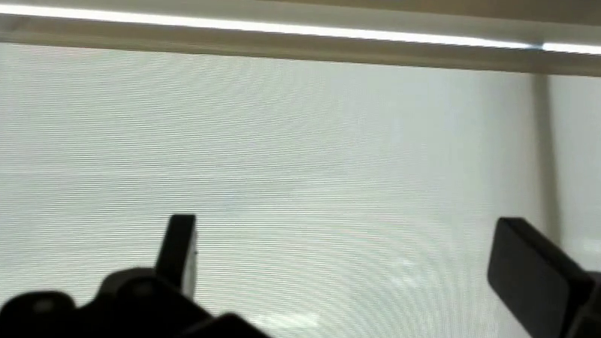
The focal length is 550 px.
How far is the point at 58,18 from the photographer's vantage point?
0.720 m

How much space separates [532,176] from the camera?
840 mm

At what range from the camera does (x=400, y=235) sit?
79.0cm

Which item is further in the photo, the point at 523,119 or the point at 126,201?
the point at 523,119

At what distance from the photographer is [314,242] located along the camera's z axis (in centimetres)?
76.5

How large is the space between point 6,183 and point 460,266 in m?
0.630

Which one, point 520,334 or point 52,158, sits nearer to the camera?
point 52,158

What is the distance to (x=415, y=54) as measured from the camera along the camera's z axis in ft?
2.714

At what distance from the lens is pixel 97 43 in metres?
0.735

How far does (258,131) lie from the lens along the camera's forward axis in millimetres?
767

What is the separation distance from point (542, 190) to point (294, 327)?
409 mm

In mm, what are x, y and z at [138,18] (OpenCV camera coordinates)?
(-224, -208, 744)

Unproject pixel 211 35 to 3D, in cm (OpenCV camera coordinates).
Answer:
(-12.6, -18.8, 76.9)

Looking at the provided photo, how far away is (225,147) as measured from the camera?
2.476 ft

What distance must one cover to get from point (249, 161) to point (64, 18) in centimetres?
31.7

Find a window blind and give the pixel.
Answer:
(243, 166)

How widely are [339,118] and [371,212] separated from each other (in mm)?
139

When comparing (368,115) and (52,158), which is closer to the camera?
(52,158)
